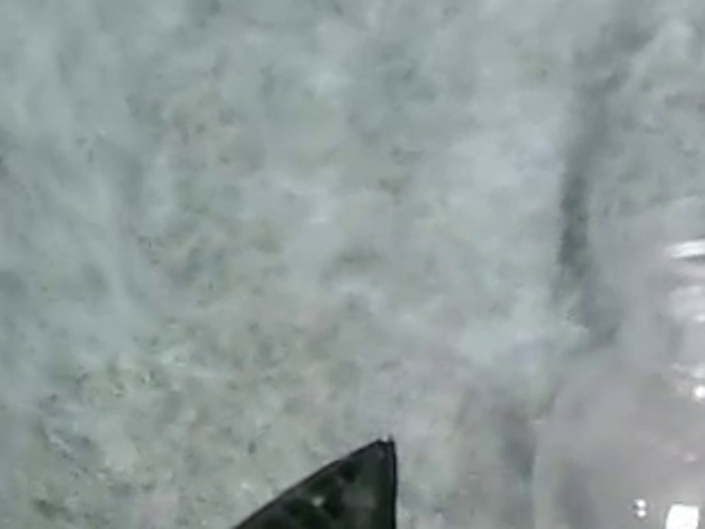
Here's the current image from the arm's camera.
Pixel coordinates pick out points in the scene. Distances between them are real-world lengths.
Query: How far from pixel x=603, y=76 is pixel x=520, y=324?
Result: It comes to 0.035m.
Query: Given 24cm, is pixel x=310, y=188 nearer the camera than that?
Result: Yes.
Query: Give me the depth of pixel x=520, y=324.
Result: About 0.135m from the camera.
